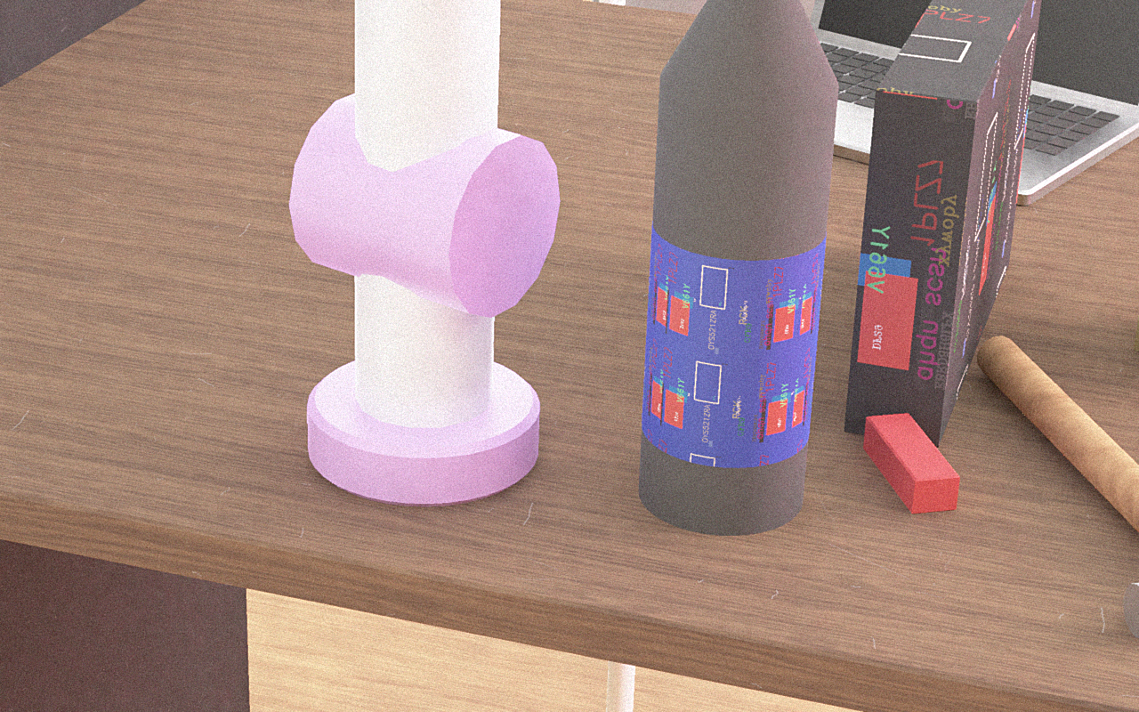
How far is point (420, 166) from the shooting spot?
118.5 cm

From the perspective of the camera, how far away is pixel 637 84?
6.131ft

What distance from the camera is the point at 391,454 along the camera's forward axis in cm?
123.0

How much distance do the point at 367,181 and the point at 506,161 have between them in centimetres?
7.1

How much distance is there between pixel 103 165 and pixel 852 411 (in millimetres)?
618

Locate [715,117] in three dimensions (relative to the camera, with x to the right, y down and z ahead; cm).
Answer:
(7.0, -11.4, 113.4)

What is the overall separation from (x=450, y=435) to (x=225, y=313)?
0.27 meters

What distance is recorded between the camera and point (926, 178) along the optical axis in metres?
1.26

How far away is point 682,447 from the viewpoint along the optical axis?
121.4 centimetres

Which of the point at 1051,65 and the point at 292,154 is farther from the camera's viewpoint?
the point at 1051,65

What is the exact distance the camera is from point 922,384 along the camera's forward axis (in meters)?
1.31

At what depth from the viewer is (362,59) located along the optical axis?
1.18m

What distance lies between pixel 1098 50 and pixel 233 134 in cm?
66.0

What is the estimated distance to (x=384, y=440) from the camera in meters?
1.24

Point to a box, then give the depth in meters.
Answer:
(939, 206), 1.267 meters

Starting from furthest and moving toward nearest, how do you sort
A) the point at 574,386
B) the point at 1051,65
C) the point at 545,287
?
the point at 1051,65, the point at 545,287, the point at 574,386

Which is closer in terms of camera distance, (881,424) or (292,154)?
(881,424)

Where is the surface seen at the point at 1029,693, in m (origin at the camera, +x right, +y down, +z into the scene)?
(0.215, 0.158, 1.107)
